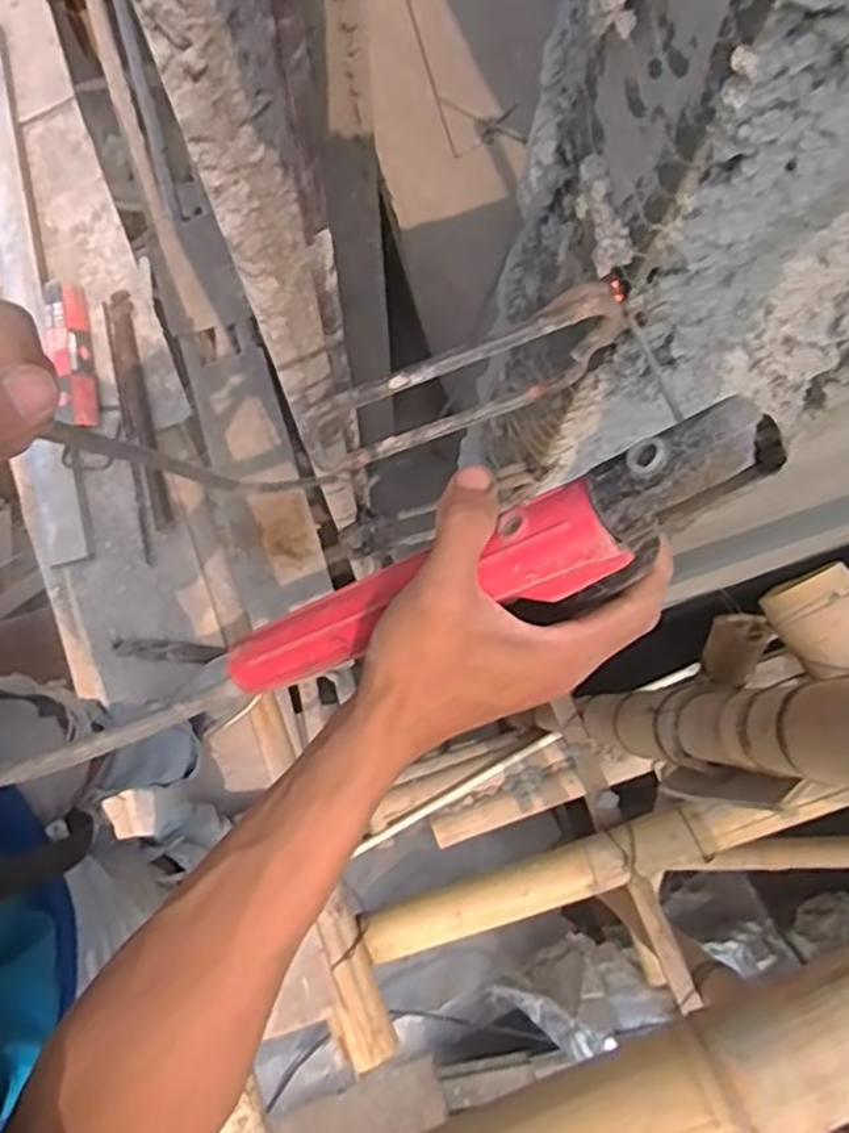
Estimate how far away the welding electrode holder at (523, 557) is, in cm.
33.7
